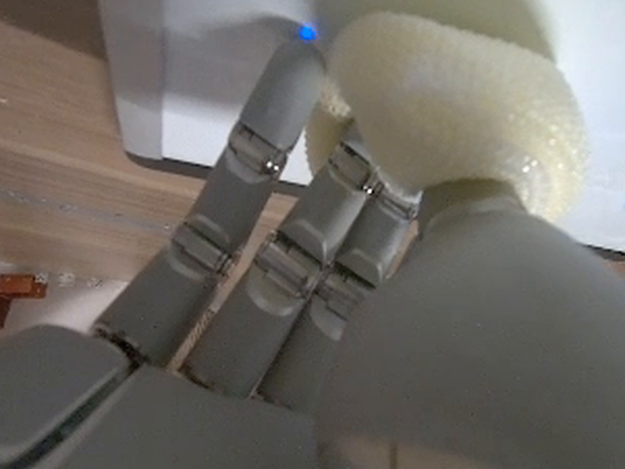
**Question:** does point [306, 243] sit further than 5 inches away from the lens
(Y/N)
**Answer:** N

**Question:** does point [32, 430] sit further than 5.3 inches away from the lens
(Y/N)
**Answer:** N

**Question:** does point [158, 326] sit further than 2 inches away from the lens
(Y/N)
**Answer:** Y

